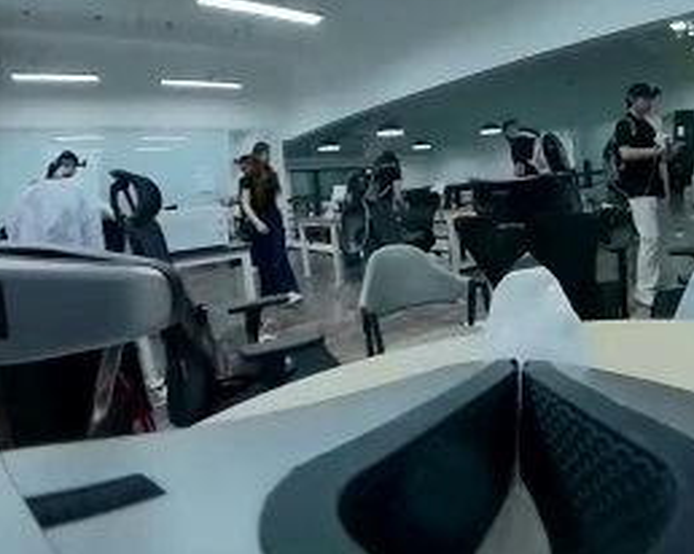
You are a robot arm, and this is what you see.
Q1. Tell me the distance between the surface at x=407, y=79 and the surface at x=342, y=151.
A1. approximately 158 centimetres

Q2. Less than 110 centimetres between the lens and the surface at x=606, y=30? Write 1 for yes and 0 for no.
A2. 0

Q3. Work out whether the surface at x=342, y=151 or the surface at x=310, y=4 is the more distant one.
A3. the surface at x=342, y=151

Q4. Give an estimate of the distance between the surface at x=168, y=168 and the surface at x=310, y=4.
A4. approximately 313 centimetres

